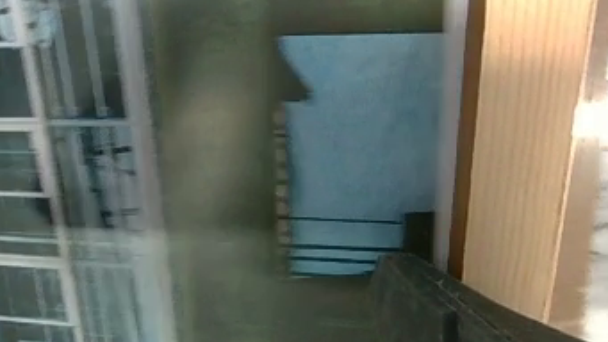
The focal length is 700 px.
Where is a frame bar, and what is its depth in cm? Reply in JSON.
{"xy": [530, 18], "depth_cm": 12.0}
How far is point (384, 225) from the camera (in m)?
0.151
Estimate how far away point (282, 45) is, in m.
0.141
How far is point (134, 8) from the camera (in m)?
0.144
